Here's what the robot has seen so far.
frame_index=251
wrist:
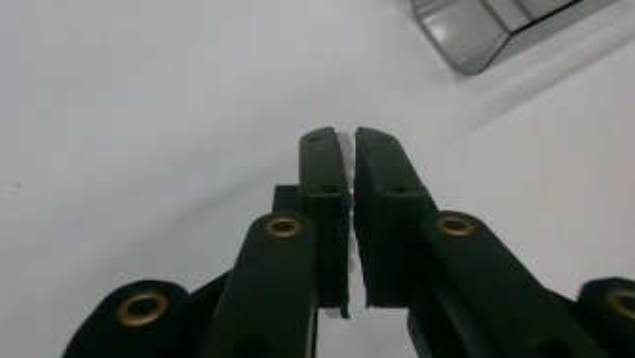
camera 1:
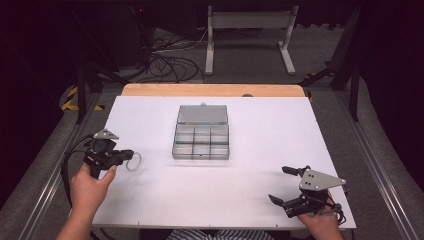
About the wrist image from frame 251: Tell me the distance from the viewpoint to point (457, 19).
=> Roughly 20.6 cm.
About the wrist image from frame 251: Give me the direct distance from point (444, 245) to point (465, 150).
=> Roughly 15.2 cm in a straight line.
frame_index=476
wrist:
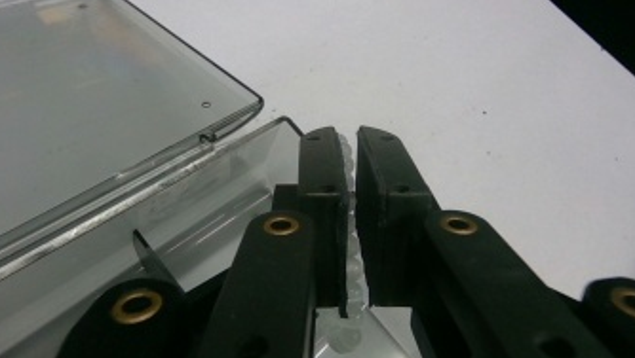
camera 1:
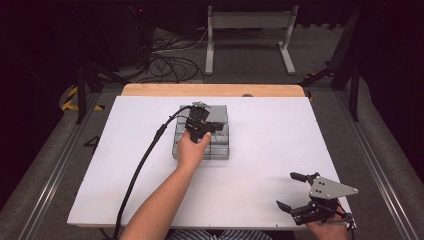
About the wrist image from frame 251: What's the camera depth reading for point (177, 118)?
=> I'd say 20.6 cm.
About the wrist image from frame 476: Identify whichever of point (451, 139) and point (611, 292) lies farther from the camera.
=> Point (451, 139) is deeper.
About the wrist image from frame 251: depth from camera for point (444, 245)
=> About 7.1 cm.
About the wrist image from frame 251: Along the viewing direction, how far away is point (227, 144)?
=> It's 20.4 cm away.
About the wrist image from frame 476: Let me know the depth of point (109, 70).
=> Roughly 18.9 cm.
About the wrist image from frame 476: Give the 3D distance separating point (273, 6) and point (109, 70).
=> My estimate is 10.5 cm.
